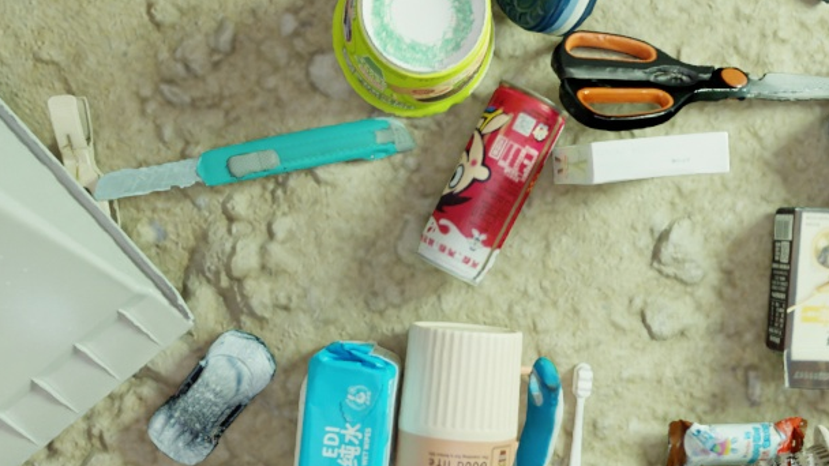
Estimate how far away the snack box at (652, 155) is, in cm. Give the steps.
Edge pixels: (553, 167), (728, 150)
Actual size ≈ 11.4 cm
Size in the image = sqrt((728 - 553)^2 + (167 - 150)^2) = 176 px
Focal length ≈ 1250 px
Depth = focal length * actual size / size in the image = 1250 * 11.4 / 176 = 81.0 cm
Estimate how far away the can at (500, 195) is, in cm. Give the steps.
Edge pixels: (534, 95), (445, 272)
Actual size ≈ 13.6 cm
Size in the image = sqrt((534 - 445)^2 + (272 - 95)^2) = 198 px
Depth = focal length * actual size / size in the image = 1250 * 13.6 / 198 = 85.9 cm
